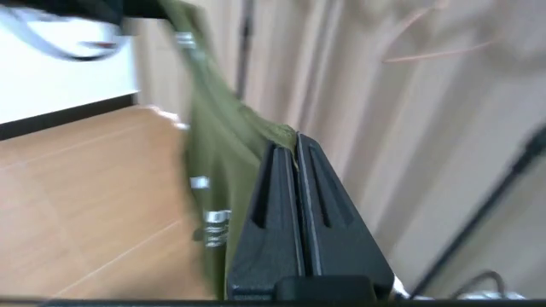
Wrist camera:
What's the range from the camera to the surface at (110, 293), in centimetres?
~94.6 cm
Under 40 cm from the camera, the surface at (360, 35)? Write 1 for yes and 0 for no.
0
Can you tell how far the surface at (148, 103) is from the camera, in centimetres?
~193.1 cm
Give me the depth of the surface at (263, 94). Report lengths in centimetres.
~115.6 cm
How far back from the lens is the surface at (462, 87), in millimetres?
~703 mm
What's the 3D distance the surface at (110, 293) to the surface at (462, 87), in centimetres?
~125.3 cm
